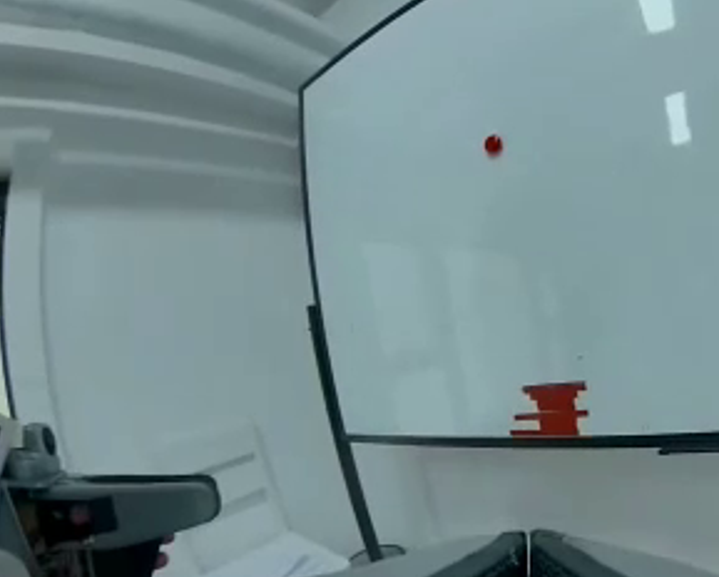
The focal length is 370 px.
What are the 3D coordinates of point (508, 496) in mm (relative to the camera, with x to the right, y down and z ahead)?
(374, 579, 893)

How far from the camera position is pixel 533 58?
52.5cm

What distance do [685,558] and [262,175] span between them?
1874mm

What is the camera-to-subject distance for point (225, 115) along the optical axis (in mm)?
1522

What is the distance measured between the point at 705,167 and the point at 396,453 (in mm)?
1210

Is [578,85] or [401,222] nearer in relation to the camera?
[578,85]

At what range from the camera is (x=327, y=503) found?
4.656 feet

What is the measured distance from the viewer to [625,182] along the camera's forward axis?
41.3 cm

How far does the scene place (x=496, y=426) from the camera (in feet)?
1.88

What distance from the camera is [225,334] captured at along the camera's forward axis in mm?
1389

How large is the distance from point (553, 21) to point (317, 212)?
63.7 cm

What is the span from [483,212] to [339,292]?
398 millimetres

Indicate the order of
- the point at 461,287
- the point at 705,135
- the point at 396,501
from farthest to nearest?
1. the point at 396,501
2. the point at 461,287
3. the point at 705,135

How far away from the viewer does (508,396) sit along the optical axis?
0.55 metres

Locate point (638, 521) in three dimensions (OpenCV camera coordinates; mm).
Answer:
(600, 548, 602)

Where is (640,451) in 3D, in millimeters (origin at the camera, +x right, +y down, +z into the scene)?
(587, 359, 612)

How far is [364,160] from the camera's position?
2.685 feet

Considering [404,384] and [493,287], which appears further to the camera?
[404,384]

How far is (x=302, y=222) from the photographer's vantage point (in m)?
1.66

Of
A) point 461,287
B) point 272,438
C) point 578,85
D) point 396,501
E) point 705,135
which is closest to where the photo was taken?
point 705,135

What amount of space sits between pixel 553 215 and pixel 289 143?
1.42 metres

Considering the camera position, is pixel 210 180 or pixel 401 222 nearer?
pixel 401 222

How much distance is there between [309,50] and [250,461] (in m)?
1.38
